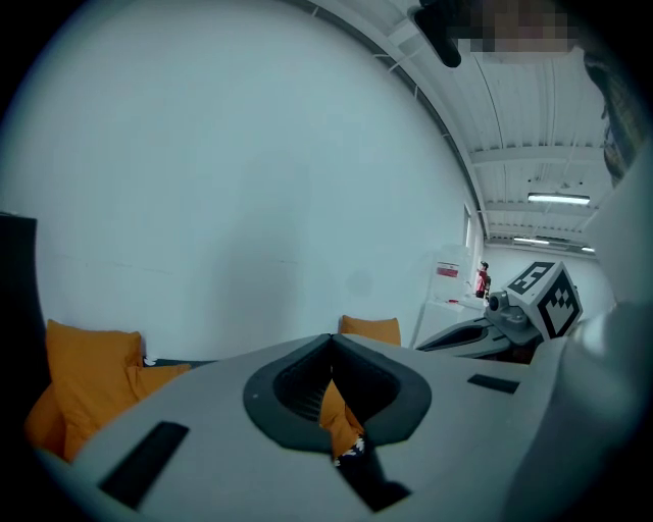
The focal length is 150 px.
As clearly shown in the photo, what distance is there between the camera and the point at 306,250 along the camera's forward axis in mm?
524

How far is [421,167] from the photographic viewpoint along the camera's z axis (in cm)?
94.2

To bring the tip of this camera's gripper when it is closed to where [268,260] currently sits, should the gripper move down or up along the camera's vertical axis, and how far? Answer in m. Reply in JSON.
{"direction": "up", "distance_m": 0.053}

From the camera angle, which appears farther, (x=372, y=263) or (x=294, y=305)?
(x=372, y=263)

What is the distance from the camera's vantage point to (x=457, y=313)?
0.87 metres

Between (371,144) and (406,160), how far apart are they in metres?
0.34

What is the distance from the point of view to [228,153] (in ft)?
1.13

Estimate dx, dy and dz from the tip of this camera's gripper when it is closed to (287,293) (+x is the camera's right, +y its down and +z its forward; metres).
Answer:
(-0.144, 0.057, 0.391)

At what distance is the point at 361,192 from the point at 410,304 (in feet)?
2.75

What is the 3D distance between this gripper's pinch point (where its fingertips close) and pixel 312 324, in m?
0.51

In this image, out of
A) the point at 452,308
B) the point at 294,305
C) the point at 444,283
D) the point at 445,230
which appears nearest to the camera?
the point at 294,305

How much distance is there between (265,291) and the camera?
0.46m

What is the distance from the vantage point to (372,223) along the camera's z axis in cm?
69.1

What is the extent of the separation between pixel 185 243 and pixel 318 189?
0.45 metres

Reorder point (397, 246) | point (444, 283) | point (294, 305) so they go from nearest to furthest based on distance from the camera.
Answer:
point (294, 305) → point (397, 246) → point (444, 283)

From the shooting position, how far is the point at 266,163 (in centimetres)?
41.2

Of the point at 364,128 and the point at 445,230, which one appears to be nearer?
the point at 364,128

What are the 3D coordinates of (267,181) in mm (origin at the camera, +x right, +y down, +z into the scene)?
(-183, -239, 424)

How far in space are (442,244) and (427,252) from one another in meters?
0.38

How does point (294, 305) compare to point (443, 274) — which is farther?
point (443, 274)

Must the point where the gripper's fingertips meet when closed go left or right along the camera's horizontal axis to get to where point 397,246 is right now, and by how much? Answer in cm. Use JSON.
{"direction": "right", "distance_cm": 38.1}

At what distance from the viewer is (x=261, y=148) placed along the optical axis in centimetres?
39.5

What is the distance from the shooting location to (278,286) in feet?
1.58

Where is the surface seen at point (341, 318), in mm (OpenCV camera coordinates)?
(59, 256, 648)

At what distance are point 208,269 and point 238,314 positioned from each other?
0.16 meters

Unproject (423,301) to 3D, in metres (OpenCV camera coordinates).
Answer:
(0.791, 0.339, 1.131)

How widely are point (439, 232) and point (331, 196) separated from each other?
3.801 ft
